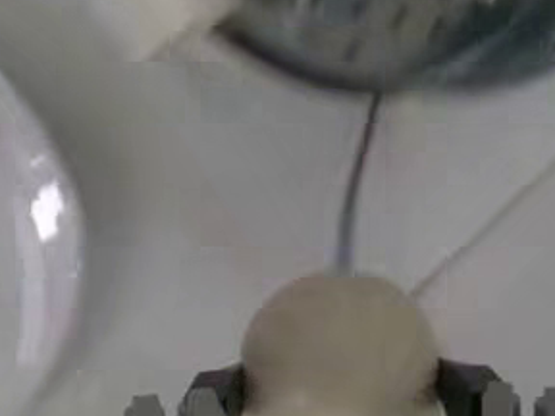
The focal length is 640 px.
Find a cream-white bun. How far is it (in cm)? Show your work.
Position in the image: (338, 347)
Endpoints: (241, 355), (440, 355)
Size in pixels = 440 − 241 = 199 px
Physical size ≈ 7.5 cm
Depth = focal length × physical size / size in pixels = 640 × 7.5 / 199 = 24.1 cm
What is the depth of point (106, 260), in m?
0.451
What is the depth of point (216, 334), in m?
0.500
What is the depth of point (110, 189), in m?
0.442
